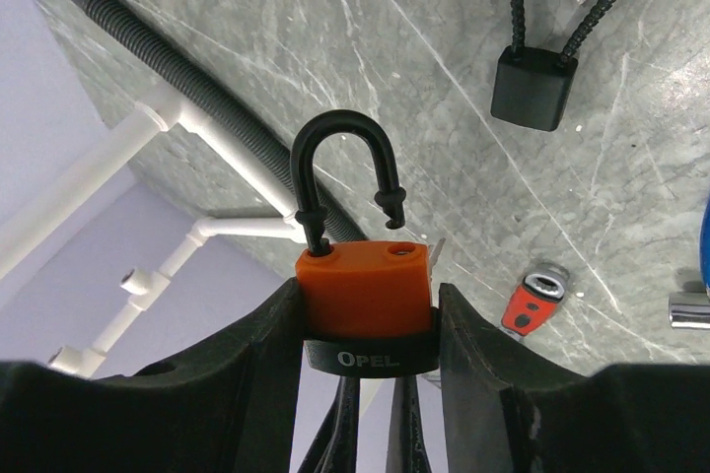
Q1. I need the width of the small black plug block.
A1. My estimate is 1.3 in.

Q2. Quick one: depth of the black ribbed hose located at x=144, y=41?
A2. Looks like 13.5 in.

Q3. What's the as-the-crow-flies distance from the small black plug block located at x=532, y=83 to the orange-bodied padlock located at x=364, y=278?
A3. About 4.9 in.

Q4. How far back from the lens is the orange-bodied padlock located at x=364, y=278?
A4. It's roughly 5.0 in from the lens.

